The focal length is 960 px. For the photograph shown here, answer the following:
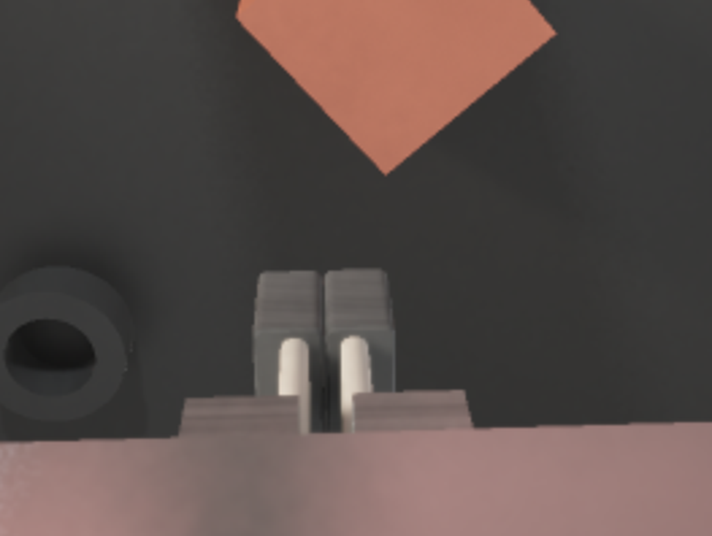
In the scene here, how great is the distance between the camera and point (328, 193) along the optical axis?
346mm

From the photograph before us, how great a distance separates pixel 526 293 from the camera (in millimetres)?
370

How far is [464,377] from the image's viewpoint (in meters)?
0.385

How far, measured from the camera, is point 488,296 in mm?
369

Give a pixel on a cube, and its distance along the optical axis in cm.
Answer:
(391, 12), 25.4 cm

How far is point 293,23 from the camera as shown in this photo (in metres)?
0.254
